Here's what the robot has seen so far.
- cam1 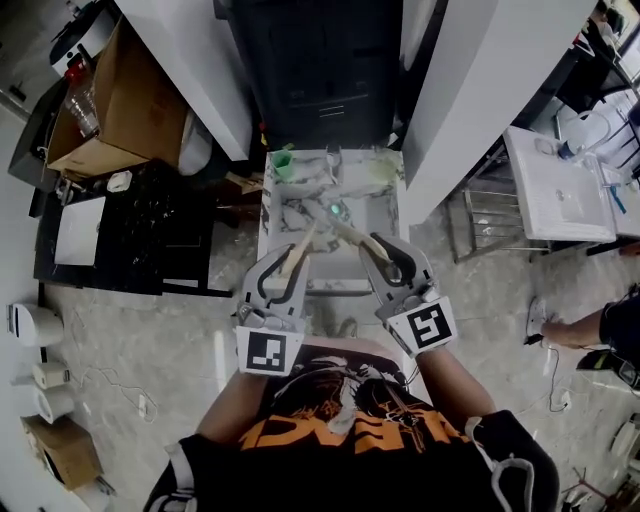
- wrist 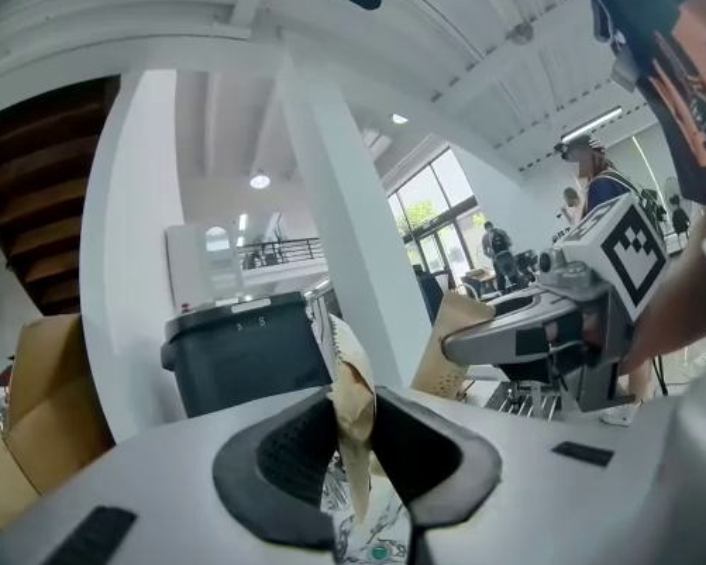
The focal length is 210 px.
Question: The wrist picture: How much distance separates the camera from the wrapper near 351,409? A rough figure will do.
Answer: Its depth is about 86 mm.

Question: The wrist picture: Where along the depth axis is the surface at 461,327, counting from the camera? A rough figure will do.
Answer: About 162 mm from the camera.

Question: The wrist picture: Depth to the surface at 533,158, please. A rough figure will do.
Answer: Its depth is about 3411 mm.

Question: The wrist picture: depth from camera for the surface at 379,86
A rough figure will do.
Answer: It's roughly 1304 mm from the lens.

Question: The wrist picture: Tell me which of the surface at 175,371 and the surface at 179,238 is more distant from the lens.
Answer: The surface at 179,238 is deeper.

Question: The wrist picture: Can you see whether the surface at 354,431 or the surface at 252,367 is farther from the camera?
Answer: That's the surface at 252,367.

